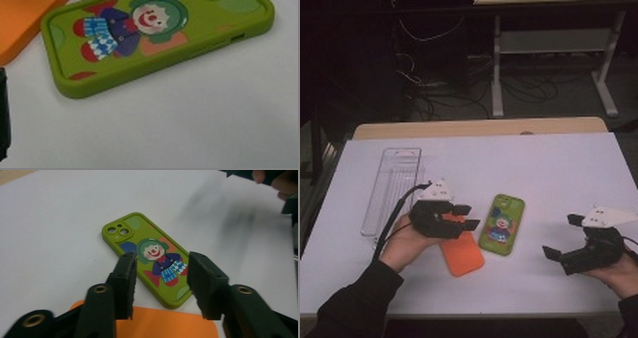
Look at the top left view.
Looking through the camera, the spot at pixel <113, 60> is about 21 cm away.
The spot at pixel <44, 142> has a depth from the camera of 19 cm.
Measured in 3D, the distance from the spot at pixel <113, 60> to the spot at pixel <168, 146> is 6 cm.
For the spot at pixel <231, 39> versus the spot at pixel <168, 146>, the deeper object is the spot at pixel <231, 39>.
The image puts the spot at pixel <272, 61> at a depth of 21 cm.
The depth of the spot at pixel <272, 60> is 21 cm.
